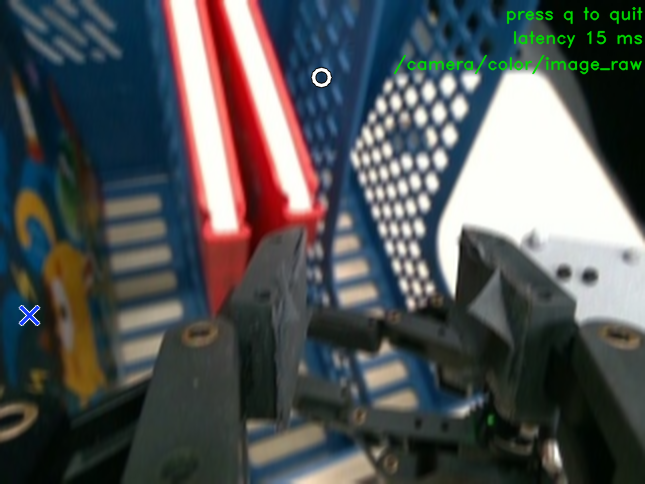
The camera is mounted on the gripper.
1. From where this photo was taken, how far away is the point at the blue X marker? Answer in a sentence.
The estimated depth of the point at the blue X marker from the camera is 171 mm.
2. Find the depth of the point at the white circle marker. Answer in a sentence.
The camera sees the point at the white circle marker at a depth of 240 mm.
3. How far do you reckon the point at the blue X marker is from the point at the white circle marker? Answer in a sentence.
Going straight from the point at the blue X marker to the point at the white circle marker covers 177 mm.
